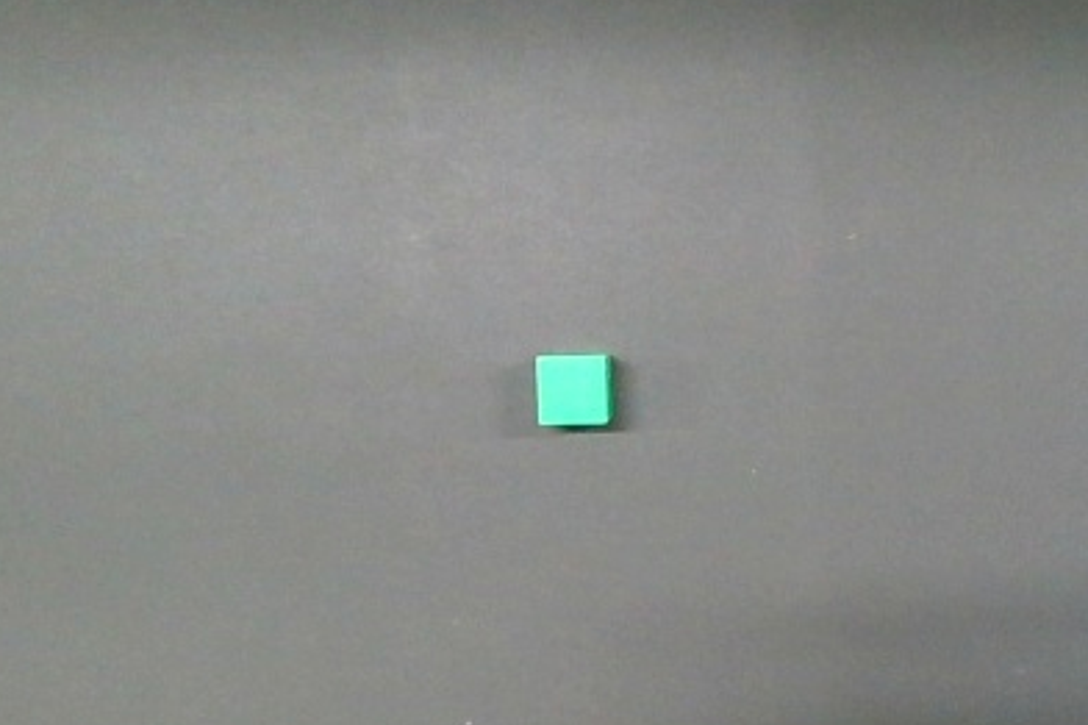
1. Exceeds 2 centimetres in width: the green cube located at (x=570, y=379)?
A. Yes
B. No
A. Yes
